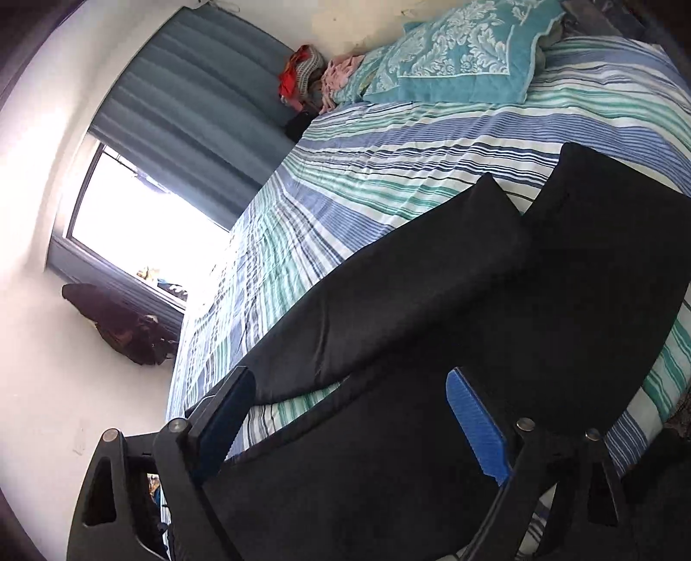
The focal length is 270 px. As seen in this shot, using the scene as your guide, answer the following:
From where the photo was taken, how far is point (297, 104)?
1.62m

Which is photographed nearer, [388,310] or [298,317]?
[388,310]

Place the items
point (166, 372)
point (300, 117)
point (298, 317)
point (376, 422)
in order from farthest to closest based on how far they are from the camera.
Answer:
point (166, 372), point (300, 117), point (298, 317), point (376, 422)

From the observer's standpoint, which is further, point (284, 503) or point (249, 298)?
point (249, 298)

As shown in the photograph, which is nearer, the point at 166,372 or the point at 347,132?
the point at 347,132

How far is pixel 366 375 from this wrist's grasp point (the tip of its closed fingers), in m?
0.08

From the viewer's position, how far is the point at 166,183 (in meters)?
1.79

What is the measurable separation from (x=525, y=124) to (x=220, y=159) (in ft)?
7.75

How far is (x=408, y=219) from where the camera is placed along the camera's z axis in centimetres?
27.8

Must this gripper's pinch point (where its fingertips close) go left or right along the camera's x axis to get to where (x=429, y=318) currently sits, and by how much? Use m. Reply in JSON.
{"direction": "right", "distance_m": 0.056}

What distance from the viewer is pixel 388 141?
0.44m

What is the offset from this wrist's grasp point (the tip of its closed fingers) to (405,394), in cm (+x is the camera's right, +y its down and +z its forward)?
(3.8, 3.0, 4.0)

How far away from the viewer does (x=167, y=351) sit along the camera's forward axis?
2.15 m

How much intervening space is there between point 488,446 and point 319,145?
43.67 inches

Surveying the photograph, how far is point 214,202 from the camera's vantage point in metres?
2.04

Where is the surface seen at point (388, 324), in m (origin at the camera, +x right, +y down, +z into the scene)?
(0.031, 0.021, 0.202)

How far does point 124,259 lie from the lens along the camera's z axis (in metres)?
2.37

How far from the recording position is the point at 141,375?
1.93 meters

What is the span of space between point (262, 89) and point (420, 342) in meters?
2.53

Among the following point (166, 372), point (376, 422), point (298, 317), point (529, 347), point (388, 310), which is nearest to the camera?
point (529, 347)

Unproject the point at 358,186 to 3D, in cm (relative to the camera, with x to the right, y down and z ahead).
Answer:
(1.7, -19.7, 44.4)

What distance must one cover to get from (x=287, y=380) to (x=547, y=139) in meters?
0.36

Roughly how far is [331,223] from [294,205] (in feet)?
1.06

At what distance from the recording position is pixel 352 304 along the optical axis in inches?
9.66

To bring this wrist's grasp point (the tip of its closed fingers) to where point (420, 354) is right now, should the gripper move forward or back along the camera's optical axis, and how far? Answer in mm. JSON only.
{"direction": "forward", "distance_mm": 48}

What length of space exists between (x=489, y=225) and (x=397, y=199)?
178mm

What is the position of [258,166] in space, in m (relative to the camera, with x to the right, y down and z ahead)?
(-0.764, -1.108, 1.959)
